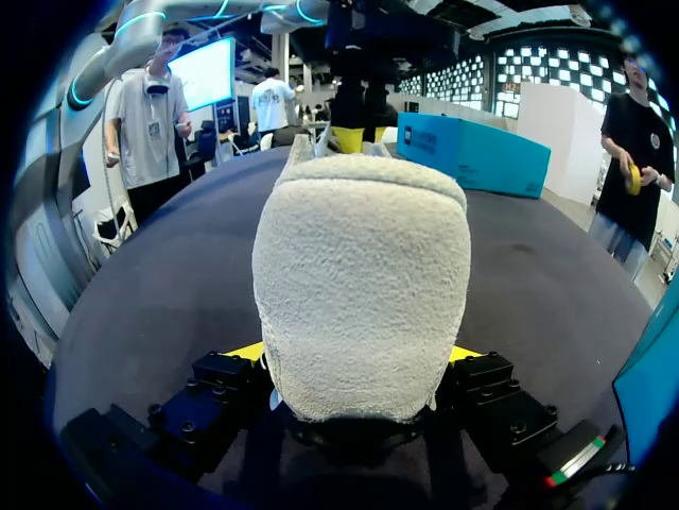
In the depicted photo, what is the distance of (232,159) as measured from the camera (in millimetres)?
719

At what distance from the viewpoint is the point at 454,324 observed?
0.202 feet

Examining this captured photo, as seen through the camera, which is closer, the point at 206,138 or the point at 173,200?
the point at 173,200

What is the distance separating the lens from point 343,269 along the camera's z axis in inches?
2.18

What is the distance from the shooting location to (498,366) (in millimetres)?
64

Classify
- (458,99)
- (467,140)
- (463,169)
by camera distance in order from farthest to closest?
(458,99) → (463,169) → (467,140)

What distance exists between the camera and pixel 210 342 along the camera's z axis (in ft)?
0.426

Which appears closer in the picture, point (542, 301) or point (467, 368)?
point (467, 368)

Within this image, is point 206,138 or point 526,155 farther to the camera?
point 206,138

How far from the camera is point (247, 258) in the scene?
208mm

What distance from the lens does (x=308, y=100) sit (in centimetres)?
444.3

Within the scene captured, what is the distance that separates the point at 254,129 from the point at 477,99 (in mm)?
6194

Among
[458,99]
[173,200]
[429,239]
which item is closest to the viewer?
[429,239]

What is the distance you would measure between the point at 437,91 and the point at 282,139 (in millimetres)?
6639

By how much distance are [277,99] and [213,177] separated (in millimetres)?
2477

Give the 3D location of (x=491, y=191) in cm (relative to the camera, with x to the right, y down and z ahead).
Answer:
(29.3, -14.8, 39.5)

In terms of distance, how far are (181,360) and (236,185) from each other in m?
0.406

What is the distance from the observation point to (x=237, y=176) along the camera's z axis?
48.0 cm

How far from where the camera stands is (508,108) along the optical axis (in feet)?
13.260

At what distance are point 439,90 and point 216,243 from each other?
777.4cm

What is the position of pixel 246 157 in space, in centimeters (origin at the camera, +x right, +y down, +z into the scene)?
(-40.4, -38.8, 70.5)

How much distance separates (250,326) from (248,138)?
4.599 m

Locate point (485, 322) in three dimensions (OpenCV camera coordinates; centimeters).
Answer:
(10.1, 4.7, 14.6)
